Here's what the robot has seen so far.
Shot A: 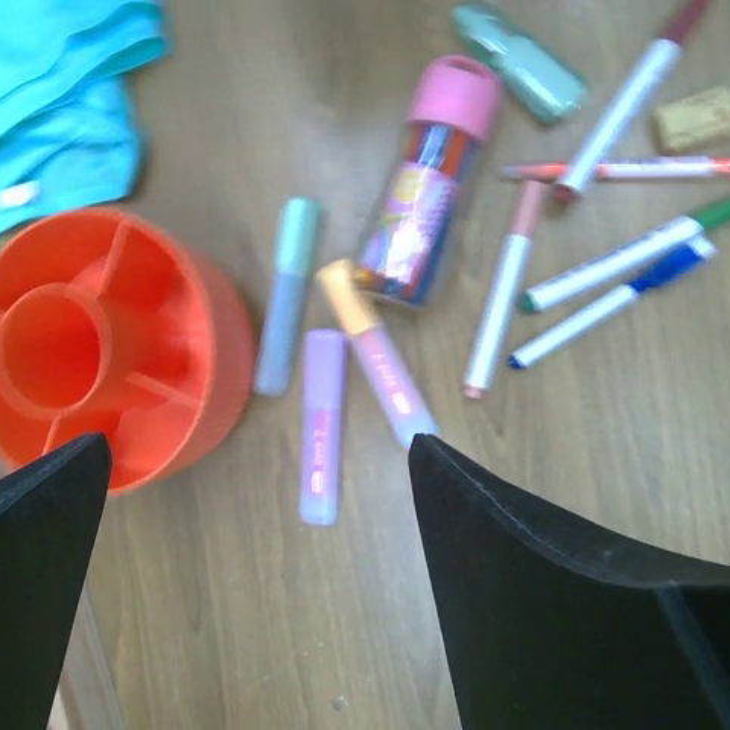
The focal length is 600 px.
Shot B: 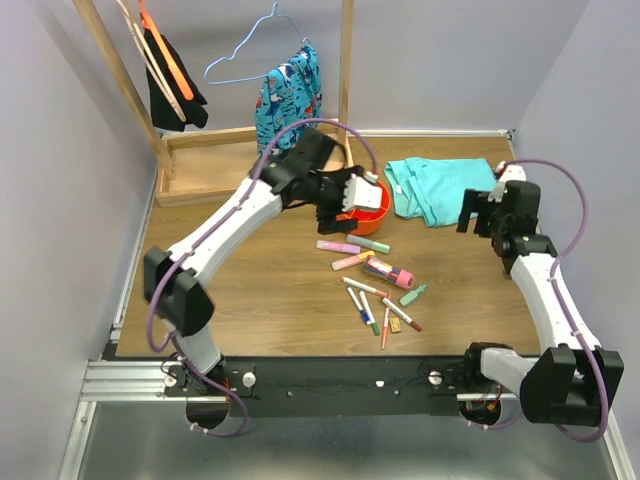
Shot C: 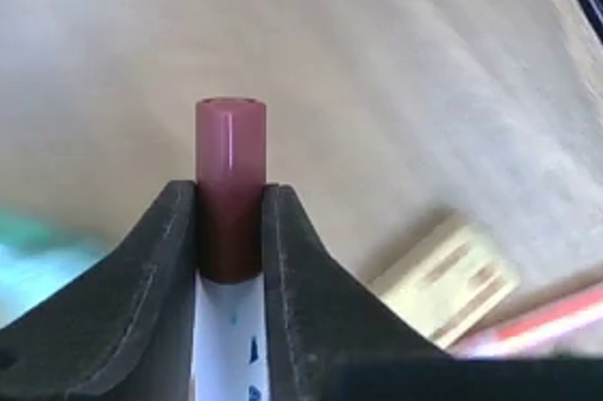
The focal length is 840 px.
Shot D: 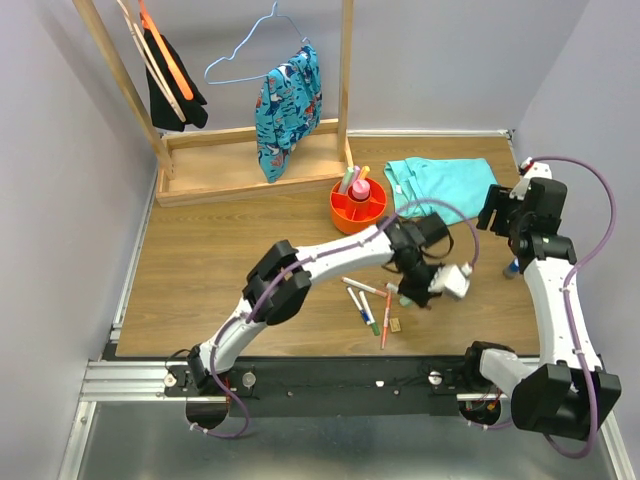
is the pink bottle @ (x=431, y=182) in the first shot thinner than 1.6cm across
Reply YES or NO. NO.
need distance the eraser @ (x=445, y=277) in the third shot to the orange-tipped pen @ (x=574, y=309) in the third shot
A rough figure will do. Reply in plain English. 4cm or so.
